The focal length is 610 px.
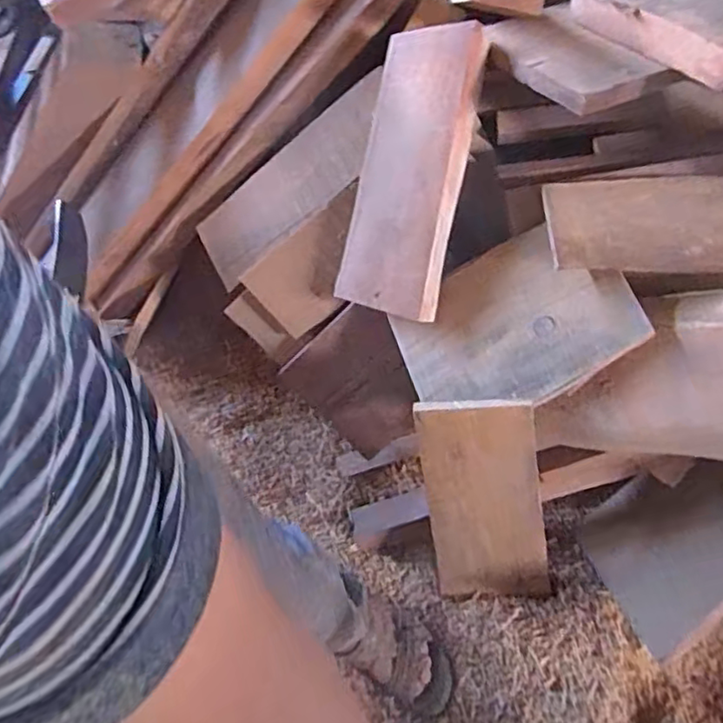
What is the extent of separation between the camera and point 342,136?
0.980m

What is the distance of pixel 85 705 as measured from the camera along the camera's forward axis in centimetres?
17.6

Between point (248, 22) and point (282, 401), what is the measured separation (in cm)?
74.6

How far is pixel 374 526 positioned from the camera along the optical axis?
1078 mm

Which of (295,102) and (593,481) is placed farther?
(295,102)

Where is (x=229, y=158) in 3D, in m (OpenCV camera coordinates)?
(-0.246, -0.386, 1.119)

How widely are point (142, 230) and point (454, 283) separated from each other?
66.7cm

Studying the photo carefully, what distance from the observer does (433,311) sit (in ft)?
2.958

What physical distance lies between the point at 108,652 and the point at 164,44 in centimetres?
121.3

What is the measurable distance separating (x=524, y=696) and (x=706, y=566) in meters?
0.320

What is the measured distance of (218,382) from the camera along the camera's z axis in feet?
4.342

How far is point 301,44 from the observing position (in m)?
0.991

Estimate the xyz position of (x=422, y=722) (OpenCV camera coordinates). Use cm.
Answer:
(9.6, 51.6, 98.5)

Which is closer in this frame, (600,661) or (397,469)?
(600,661)

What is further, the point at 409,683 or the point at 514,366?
the point at 409,683

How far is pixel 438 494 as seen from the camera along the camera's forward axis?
964mm

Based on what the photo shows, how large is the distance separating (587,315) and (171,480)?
0.746 metres

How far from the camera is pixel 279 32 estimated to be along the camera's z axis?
1.003 metres

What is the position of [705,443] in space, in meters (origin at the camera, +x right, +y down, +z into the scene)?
(0.453, 0.105, 0.786)

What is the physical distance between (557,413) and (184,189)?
0.807m

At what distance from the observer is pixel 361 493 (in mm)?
1145

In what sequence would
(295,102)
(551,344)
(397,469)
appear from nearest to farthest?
(551,344) < (295,102) < (397,469)

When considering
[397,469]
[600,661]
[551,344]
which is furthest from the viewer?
[397,469]
